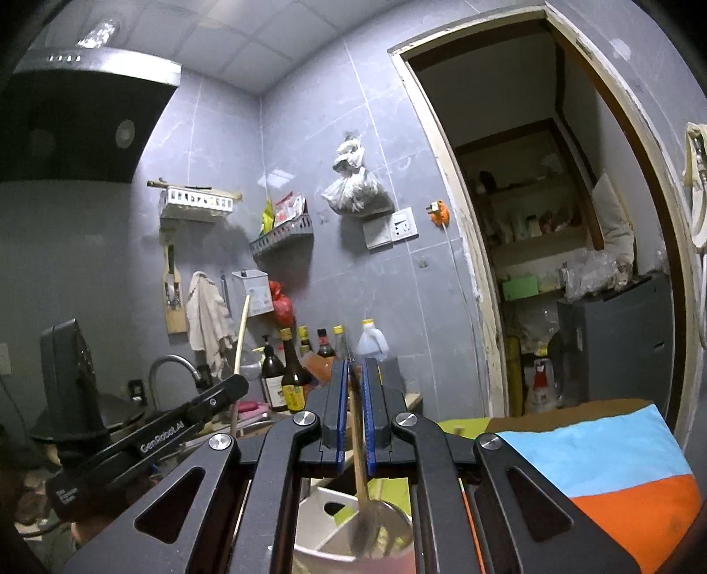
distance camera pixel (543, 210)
151.3 centimeters.
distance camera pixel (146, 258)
66.9 centimeters.
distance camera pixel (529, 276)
162.3 centimeters.
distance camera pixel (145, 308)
64.6 centimeters.
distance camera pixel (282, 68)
102.8 centimeters.
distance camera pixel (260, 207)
109.7 centimeters.
